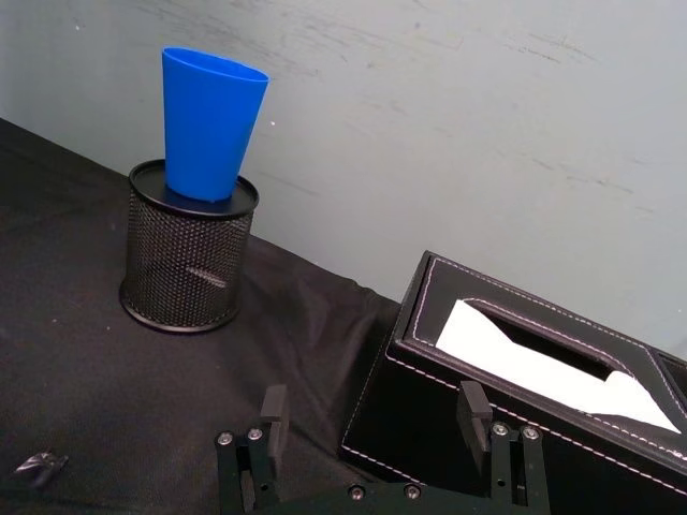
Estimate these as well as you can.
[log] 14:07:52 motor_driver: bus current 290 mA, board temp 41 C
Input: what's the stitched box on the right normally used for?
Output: holding and dispensing tissues
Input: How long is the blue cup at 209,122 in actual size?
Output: around 9.4 centimetres
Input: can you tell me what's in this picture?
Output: a blue cup sits on an upside-down black mesh pen holder, next to a black tissue box on a dark cloth, with a grey surface behind and gripper fingers at the bottom.
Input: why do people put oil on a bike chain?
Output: it cuts down friction and wear and helps keep rust away.
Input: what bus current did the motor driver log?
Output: 290 mA
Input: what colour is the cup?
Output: the cup is blue.
